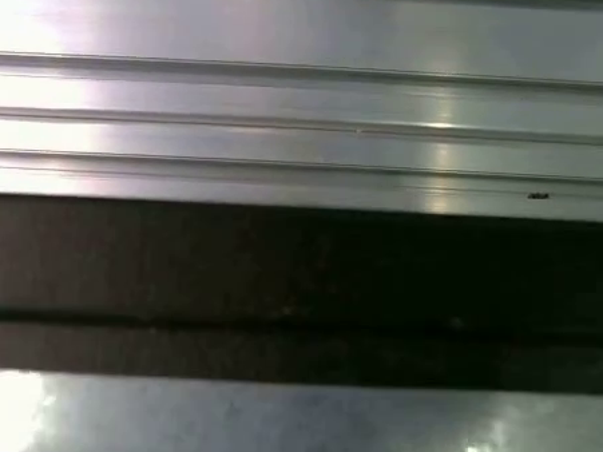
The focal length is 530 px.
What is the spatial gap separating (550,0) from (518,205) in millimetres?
87

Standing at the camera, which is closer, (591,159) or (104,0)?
(104,0)

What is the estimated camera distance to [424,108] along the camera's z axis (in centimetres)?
22.7

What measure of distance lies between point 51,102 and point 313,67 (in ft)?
0.36

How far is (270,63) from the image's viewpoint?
0.721ft

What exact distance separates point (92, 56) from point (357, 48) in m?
0.11

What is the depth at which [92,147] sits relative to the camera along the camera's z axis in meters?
0.21

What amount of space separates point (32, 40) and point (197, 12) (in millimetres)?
69

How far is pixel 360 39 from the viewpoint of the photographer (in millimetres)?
224

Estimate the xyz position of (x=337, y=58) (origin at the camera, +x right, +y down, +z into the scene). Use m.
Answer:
(0.015, -0.069, 0.222)

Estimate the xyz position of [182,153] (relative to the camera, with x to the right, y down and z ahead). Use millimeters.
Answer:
(-49, -30, 216)

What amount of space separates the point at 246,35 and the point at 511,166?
123 millimetres

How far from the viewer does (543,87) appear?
0.23 metres

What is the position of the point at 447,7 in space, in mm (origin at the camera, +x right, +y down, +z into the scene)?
(60, -91, 228)

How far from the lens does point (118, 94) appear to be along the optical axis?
0.21 meters

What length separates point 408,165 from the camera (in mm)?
226

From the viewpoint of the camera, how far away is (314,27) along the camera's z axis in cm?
22.2

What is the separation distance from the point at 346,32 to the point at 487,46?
0.06 metres

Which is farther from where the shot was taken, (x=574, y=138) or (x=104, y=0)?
(x=574, y=138)

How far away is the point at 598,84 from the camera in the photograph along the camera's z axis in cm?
23.4
